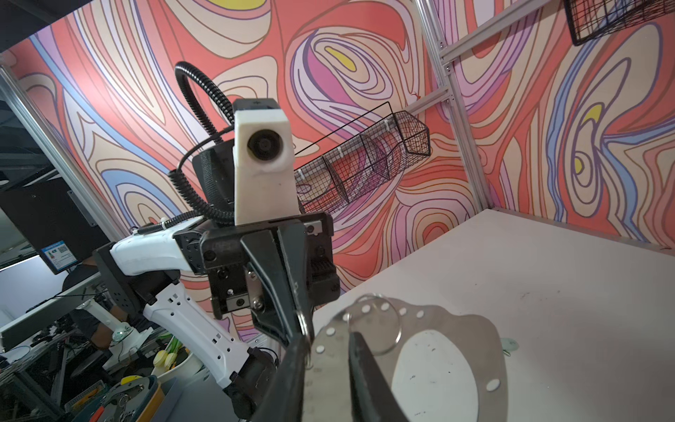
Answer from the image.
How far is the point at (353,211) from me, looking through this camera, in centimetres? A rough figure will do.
76 cm.
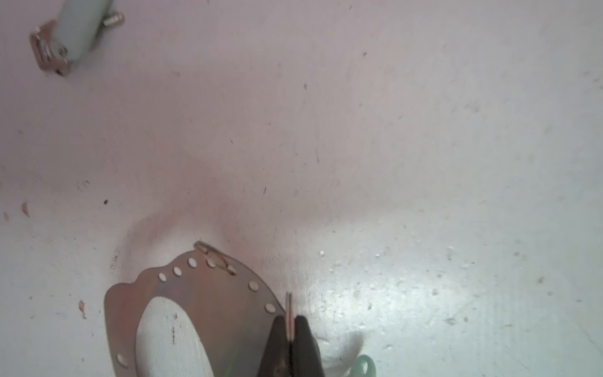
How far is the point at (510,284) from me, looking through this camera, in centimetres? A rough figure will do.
17 cm.
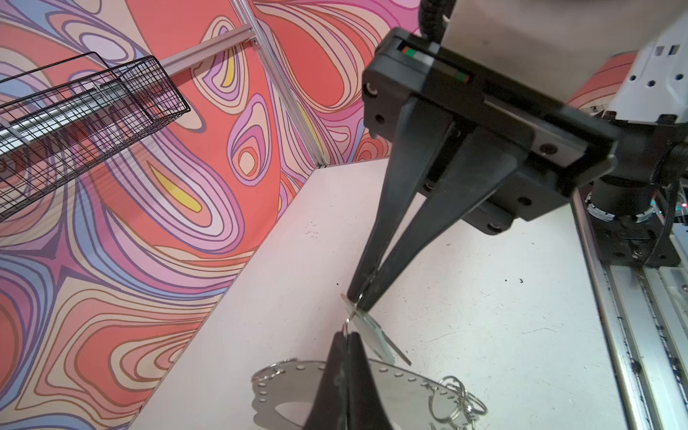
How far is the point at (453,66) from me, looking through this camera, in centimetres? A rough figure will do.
10 cm.
